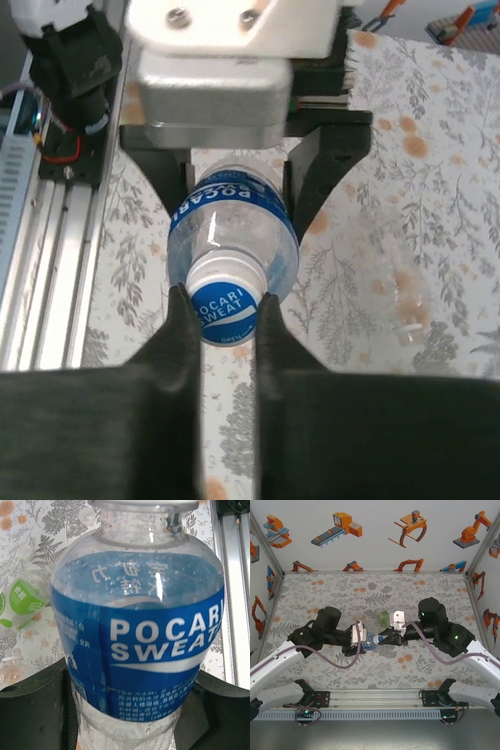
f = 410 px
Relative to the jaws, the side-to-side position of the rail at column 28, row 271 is 0.23 m left.
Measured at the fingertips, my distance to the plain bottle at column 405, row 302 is 0.42 m.
